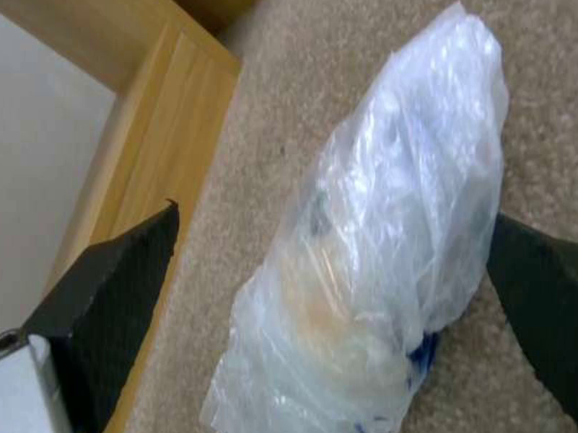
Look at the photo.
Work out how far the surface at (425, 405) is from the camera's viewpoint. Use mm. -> 126 mm
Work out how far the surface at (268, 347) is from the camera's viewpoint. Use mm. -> 114 mm
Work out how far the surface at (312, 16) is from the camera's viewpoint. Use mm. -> 295 mm
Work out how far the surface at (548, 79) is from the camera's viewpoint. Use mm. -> 123 mm
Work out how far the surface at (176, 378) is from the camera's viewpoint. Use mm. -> 305 mm
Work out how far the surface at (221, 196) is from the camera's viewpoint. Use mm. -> 339 mm
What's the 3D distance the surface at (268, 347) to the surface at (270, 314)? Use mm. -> 8 mm
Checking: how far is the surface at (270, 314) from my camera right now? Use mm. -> 115 mm
